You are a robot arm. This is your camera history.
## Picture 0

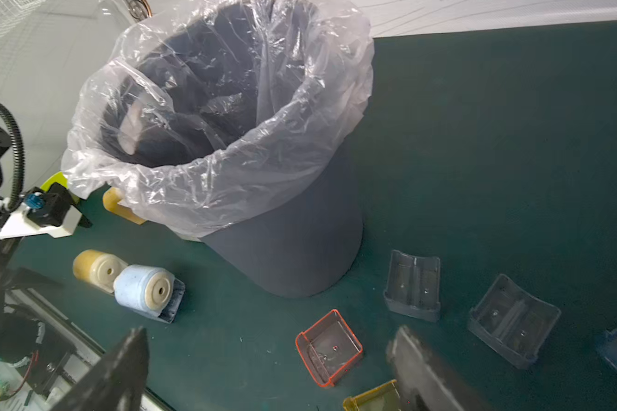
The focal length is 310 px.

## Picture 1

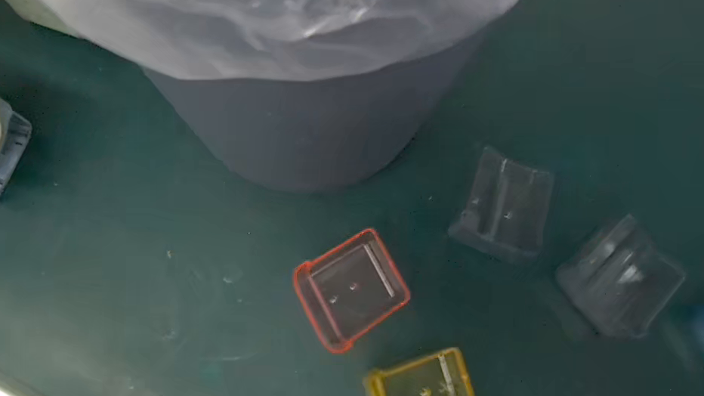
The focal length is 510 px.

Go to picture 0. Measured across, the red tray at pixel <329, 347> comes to 0.068m.
